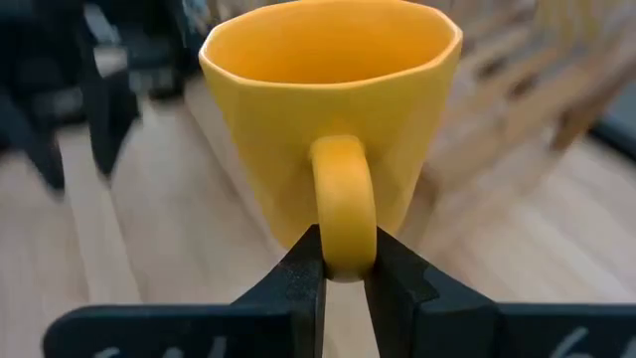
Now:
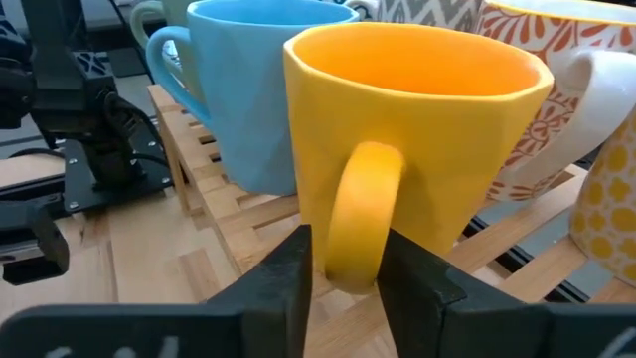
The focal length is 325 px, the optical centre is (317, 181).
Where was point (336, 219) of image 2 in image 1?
moved
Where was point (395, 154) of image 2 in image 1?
moved
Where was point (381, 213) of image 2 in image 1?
moved
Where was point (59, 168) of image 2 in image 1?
[122, 57]
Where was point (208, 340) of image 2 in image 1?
on the gripper
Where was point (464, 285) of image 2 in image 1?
on the gripper
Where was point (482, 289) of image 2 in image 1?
on the gripper
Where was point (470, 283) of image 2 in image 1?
on the gripper
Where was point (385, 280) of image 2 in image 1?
on the gripper
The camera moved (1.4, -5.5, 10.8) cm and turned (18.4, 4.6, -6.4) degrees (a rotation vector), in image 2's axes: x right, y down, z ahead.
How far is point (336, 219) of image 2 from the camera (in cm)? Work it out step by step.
Match in image 1: it moved, so can't triangulate
Depth by eye ≈ 7.9 cm
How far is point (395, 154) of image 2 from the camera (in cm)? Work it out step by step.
Match in image 1: it moved, so can't triangulate
Depth by eye ≈ 8.9 cm
